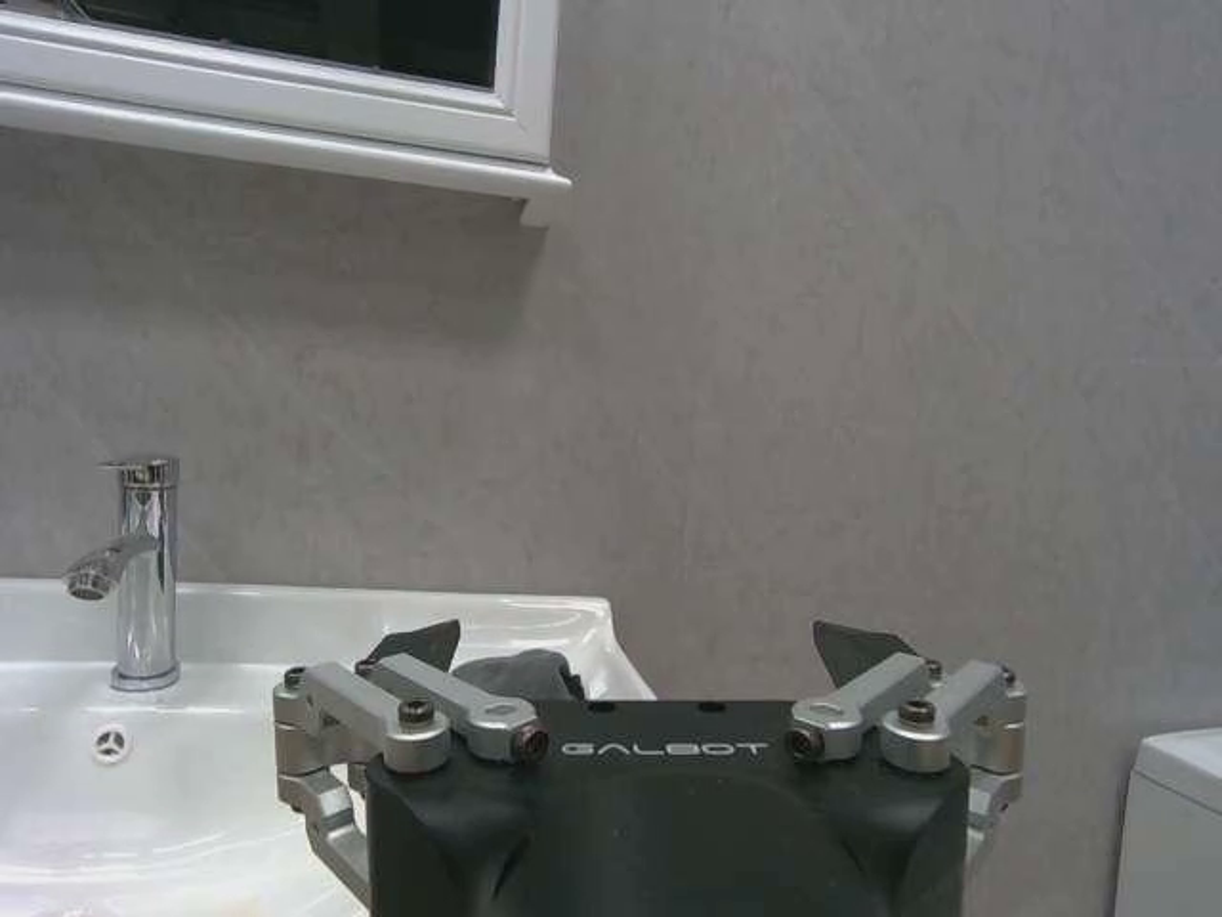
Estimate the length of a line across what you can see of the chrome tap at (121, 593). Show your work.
True span ≈ 19.0 cm
Edge pixels: (121, 461), (121, 690)
Apparent span = 690 - 461 = 229 px
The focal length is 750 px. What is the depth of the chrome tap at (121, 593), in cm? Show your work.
Distance from the camera = focal length × true span / apparent span = 750 × 19.0 / 229 = 62.2 cm
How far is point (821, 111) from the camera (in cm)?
78.1
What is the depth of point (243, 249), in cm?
67.3
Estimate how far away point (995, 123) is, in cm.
82.4
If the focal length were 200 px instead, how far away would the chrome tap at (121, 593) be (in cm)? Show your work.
Distance from the camera = focal length × true span / apparent span = 200 × 19.0 / 229 = 16.6 cm
